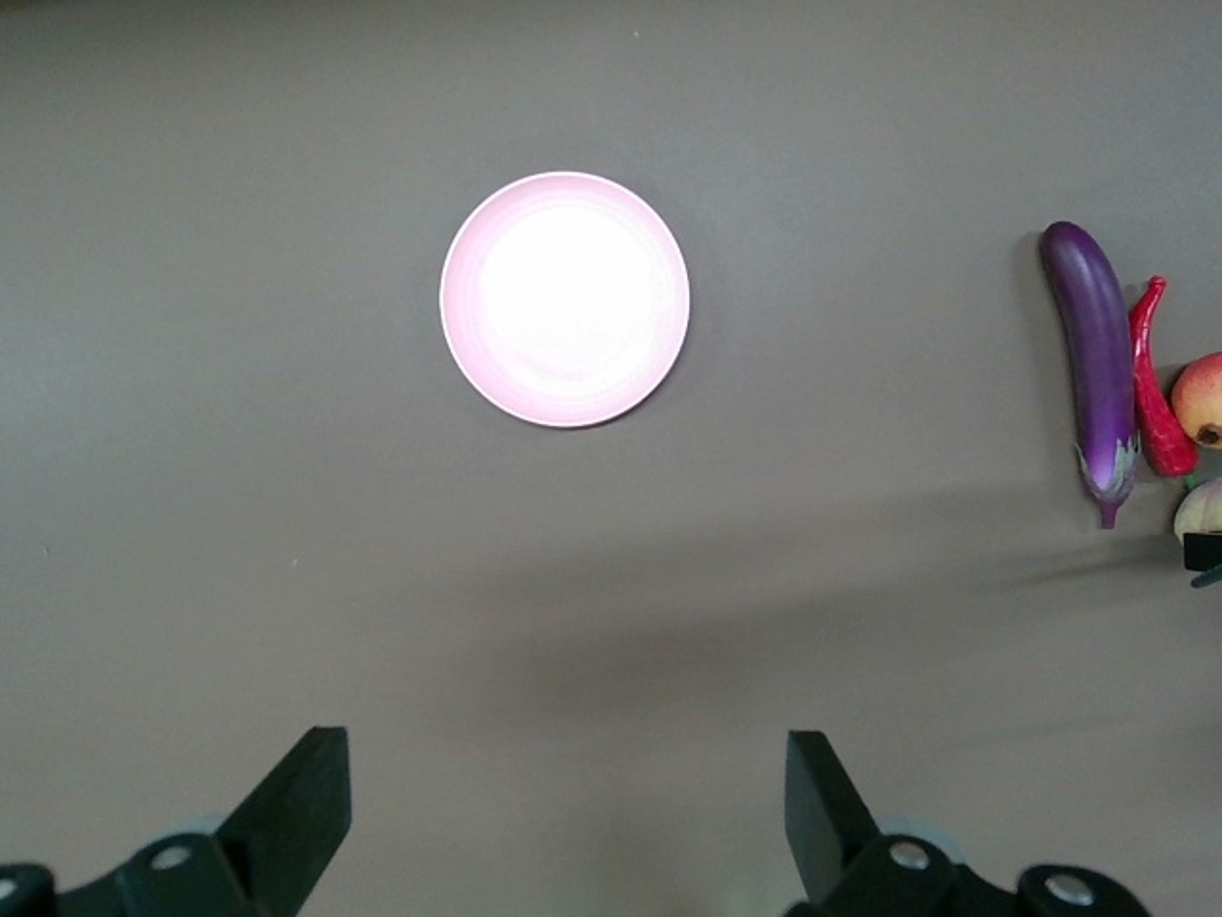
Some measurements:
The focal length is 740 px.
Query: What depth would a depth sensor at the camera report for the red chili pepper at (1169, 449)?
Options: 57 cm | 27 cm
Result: 57 cm
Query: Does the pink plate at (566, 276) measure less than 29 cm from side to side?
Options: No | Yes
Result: Yes
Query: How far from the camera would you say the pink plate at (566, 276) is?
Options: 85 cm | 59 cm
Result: 59 cm
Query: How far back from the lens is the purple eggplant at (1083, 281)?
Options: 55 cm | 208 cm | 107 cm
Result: 55 cm
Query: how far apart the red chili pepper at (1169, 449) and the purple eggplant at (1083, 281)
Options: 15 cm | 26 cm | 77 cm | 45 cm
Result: 15 cm
